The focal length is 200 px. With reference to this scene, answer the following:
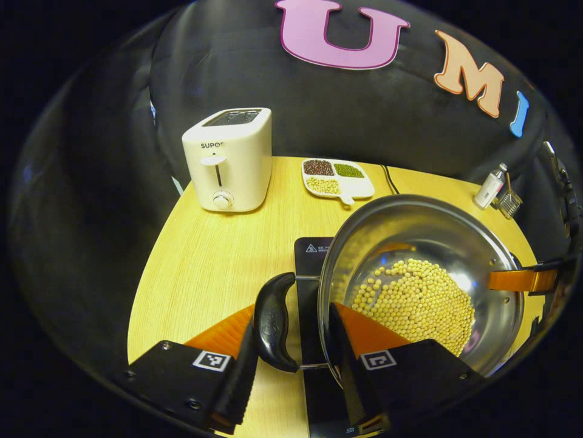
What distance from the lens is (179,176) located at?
0.53m

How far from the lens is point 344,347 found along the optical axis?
7.4 cm

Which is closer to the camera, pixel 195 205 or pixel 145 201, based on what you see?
pixel 195 205

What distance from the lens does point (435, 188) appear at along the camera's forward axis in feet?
1.46

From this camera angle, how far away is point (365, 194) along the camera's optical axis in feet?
1.20

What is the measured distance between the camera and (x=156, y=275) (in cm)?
21.4

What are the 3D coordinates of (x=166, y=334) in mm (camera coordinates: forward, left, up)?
(156, 150, -155)

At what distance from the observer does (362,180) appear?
402 millimetres

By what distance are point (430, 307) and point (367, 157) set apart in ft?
1.55

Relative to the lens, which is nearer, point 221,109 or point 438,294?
point 438,294

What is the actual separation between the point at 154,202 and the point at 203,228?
0.34m

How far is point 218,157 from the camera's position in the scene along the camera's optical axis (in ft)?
0.75

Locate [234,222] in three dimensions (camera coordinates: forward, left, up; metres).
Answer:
(0.302, 0.091, -0.006)

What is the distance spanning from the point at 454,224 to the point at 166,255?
39.5 cm

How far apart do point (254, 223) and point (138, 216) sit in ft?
1.24

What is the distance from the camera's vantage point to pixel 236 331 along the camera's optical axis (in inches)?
3.54

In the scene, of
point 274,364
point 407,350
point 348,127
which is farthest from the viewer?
point 348,127

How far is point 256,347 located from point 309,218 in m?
0.26

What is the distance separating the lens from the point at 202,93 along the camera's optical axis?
0.34 meters

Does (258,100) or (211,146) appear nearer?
(211,146)

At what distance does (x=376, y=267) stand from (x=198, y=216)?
0.926 feet

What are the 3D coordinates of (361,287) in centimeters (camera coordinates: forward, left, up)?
(18.0, -7.2, -8.0)

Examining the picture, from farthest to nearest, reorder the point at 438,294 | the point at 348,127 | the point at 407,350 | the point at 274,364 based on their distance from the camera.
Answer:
the point at 348,127
the point at 438,294
the point at 274,364
the point at 407,350
